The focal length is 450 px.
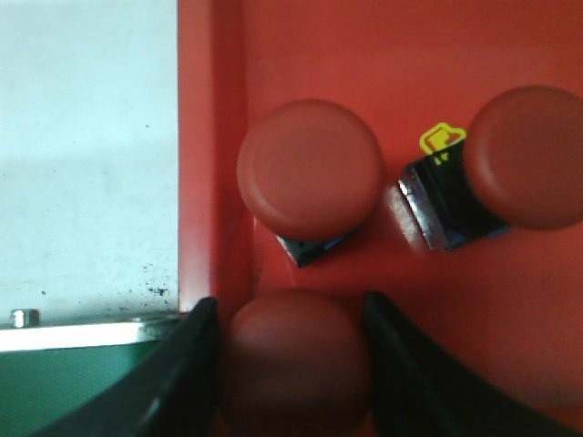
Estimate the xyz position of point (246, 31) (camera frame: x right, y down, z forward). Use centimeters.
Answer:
(-1.9, -8.0, 20.4)

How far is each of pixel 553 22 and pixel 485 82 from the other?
0.04 metres

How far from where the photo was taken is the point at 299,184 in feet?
0.38

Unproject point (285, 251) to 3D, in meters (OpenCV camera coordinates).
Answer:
(-0.001, 0.018, 0.185)

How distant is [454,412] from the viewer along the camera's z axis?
0.07m

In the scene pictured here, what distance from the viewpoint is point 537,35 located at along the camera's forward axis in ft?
0.67

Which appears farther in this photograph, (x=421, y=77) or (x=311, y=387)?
(x=421, y=77)

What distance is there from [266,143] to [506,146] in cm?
6.2

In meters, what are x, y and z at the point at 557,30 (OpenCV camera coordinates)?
(0.122, -0.081, 0.205)

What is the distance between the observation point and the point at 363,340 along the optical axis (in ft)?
0.35

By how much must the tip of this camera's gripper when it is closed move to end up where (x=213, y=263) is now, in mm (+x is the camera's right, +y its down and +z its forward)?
(-29, -13, 40)

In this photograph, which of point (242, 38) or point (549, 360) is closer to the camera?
point (549, 360)

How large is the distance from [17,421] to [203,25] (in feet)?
0.47

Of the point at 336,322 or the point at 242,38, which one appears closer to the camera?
the point at 336,322

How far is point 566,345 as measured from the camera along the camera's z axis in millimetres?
178

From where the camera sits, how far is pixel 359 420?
0.326ft

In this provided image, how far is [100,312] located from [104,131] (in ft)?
0.26

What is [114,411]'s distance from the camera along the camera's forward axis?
6.7cm

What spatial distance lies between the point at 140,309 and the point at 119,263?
21mm

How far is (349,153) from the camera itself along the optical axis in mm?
116

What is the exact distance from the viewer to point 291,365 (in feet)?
0.32

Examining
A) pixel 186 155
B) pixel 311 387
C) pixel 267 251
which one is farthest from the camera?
pixel 267 251

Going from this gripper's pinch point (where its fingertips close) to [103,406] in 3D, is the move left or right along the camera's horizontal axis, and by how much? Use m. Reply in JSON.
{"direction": "left", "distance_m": 0.031}

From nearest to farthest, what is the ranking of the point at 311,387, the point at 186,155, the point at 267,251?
the point at 311,387
the point at 186,155
the point at 267,251

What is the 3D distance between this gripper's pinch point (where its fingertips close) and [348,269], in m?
0.07

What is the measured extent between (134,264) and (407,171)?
119mm

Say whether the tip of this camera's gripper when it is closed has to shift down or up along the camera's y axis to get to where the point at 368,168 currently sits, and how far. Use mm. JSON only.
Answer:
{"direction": "up", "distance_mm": 42}
